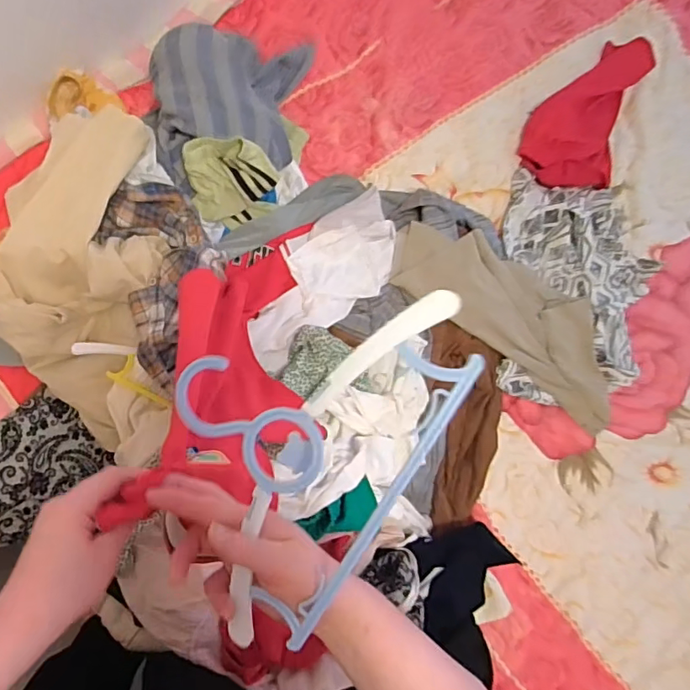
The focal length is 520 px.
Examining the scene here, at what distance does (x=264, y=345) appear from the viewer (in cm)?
81.3

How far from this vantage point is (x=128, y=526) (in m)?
0.35

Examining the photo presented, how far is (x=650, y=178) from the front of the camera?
43.42 inches

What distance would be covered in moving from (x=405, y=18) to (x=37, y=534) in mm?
1068

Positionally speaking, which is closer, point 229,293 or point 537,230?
point 229,293

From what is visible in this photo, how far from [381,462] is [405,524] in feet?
0.35

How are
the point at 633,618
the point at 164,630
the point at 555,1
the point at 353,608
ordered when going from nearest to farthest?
1. the point at 353,608
2. the point at 164,630
3. the point at 633,618
4. the point at 555,1

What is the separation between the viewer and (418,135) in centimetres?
101.6

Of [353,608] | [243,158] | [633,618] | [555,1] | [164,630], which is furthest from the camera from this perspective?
[555,1]

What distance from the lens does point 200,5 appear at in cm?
96.1

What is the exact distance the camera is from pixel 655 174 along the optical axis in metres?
1.11

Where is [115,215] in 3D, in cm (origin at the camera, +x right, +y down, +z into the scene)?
(-35.1, -19.5, 75.3)

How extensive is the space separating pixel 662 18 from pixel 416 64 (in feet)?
1.62

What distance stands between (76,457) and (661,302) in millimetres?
1065

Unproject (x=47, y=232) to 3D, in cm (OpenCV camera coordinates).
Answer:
(-43.3, -16.3, 70.2)

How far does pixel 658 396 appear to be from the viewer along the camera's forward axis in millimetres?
1010

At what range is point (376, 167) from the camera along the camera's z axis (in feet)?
3.24

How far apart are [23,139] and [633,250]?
42.56 inches

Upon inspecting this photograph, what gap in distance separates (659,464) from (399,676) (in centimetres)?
82.0

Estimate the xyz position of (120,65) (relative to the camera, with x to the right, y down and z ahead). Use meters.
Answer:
(-0.405, -0.493, 0.903)

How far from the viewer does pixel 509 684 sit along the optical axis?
34.50 inches

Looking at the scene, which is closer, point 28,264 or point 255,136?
point 28,264

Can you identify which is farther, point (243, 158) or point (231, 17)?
point (231, 17)
